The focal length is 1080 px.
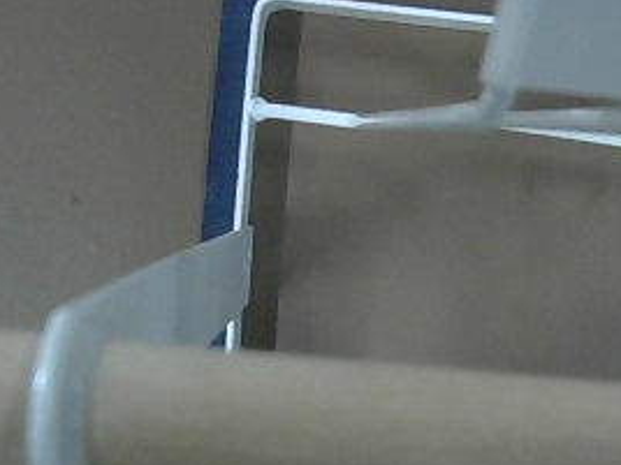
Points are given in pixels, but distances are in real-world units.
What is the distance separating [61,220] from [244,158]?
0.159 feet

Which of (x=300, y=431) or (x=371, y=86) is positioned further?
(x=371, y=86)

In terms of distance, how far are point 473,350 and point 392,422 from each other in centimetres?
17.7

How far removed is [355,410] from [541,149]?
0.182 m

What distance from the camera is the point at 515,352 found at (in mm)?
269

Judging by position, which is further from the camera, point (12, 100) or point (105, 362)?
point (12, 100)

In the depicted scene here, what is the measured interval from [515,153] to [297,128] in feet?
0.178

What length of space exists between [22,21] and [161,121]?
4.1cm

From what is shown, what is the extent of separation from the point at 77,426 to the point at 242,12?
0.613ft

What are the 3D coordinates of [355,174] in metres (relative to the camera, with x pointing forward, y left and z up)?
(0.269, -0.011, 0.014)

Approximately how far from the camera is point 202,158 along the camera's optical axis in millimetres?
272

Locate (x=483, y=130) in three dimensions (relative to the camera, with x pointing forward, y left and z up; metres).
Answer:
(0.265, -0.042, 0.025)

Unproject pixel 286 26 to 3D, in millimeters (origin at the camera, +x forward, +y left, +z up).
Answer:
(269, 6, 50)

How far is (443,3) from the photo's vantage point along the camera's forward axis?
0.267m

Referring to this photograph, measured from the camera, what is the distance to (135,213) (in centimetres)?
27.4

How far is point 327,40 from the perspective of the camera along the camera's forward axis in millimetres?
269

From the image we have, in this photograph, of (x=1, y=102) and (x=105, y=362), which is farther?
(x=1, y=102)

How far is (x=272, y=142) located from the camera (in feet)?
0.887

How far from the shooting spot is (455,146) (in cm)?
26.8

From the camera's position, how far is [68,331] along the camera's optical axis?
99 millimetres

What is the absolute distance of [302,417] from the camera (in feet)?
0.319
